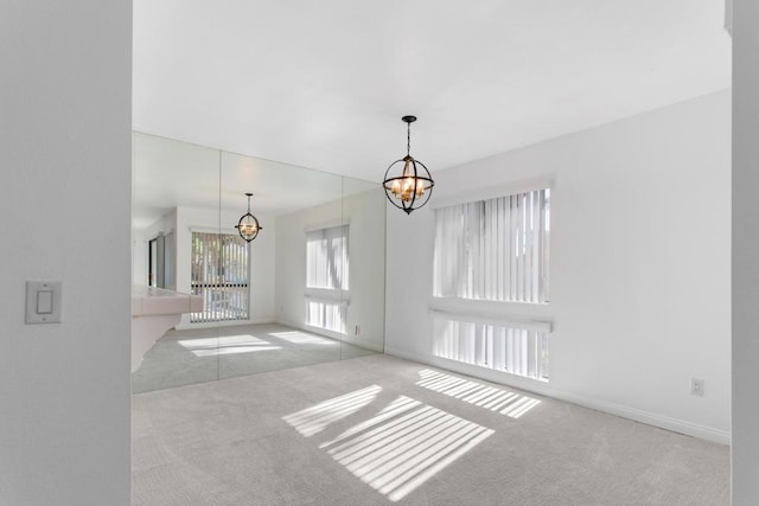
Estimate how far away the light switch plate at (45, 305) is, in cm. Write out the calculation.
Edges: (43, 281), (43, 324)
True size ≈ 10.8 cm
Apparent size = 324 - 281 = 43 px
Focal length ≈ 400 px
Distance = focal length · true size / apparent size = 400 · 10.8 / 43 = 100.5 cm
